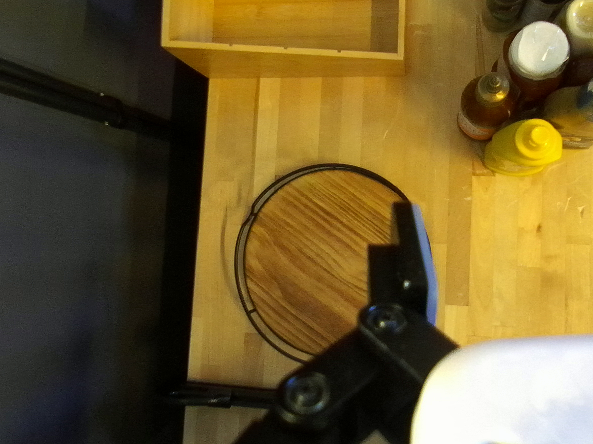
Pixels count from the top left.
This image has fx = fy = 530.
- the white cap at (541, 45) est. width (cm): 5.4
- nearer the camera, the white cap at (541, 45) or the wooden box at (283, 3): white cap
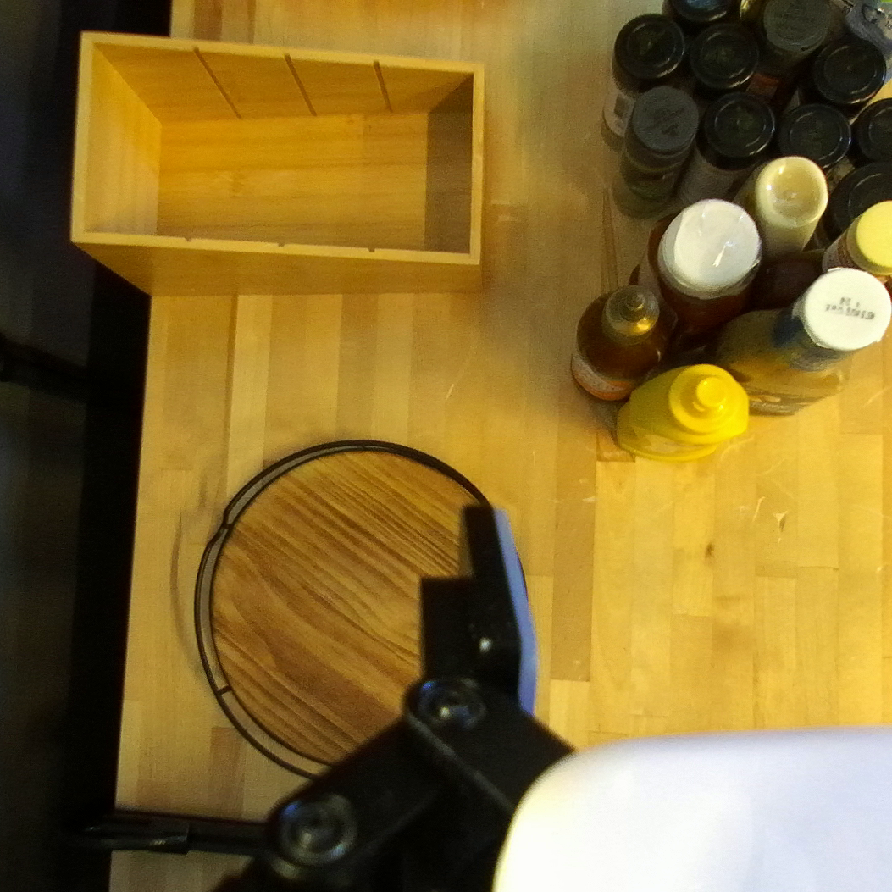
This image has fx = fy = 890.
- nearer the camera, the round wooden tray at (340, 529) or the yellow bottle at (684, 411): yellow bottle
